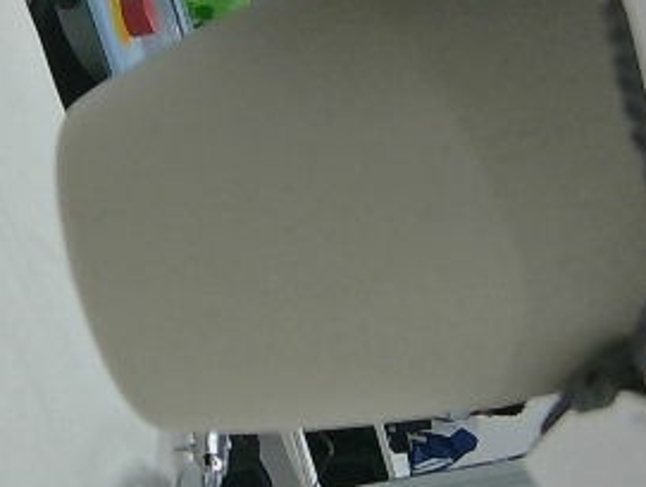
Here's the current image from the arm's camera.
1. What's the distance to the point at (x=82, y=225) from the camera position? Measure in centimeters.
13.2 cm.
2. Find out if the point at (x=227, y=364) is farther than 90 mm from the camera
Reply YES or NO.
YES
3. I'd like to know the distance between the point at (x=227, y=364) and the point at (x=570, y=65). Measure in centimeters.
That's roughly 5.1 cm.
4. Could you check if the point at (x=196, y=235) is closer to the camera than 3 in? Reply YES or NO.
NO
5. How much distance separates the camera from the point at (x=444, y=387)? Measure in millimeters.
The depth is 125 mm.
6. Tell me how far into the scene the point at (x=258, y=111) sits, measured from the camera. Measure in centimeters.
That's 12.1 cm.
